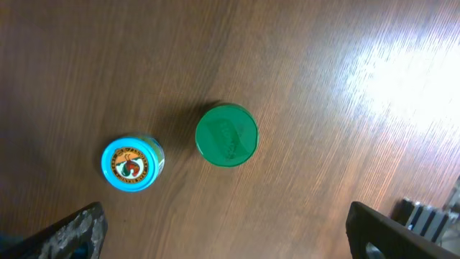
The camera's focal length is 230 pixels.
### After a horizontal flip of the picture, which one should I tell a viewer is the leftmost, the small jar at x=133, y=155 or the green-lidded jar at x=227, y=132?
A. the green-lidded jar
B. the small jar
A

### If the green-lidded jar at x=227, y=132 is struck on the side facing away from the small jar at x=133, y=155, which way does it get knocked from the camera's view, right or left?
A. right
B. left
B

